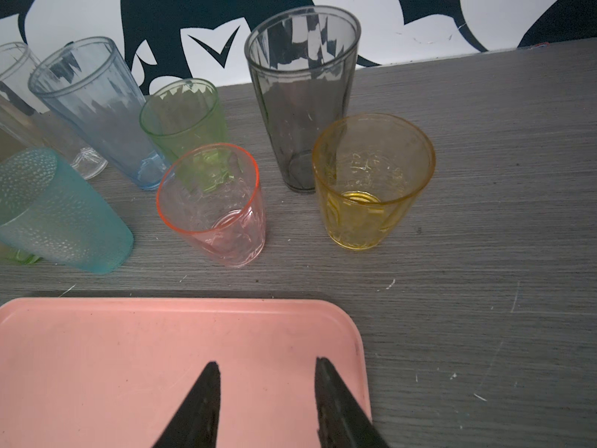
Which side edge of the image, left or right, would the salmon-pink tray at (76, 372) reach first if pushed sideways along the shortest route out? -> left
If the tall blue tumbler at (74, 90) were pushed to the left in the image, would it end up nearer the photo's centre? -> no
If I nudge the tall blue tumbler horizontally to increase its separation from the gripper, does it move left or right? -> left
